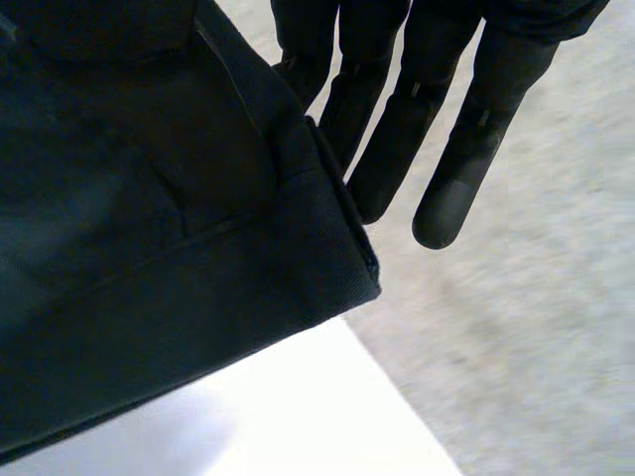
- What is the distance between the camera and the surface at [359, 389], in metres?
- 0.497 metres
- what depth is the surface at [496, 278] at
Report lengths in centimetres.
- 51.2 centimetres
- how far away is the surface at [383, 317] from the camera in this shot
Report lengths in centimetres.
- 57.4 centimetres
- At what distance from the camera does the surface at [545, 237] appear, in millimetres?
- 487 millimetres
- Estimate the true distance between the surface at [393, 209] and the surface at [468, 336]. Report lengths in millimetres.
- 202 millimetres
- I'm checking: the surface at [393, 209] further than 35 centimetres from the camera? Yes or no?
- yes
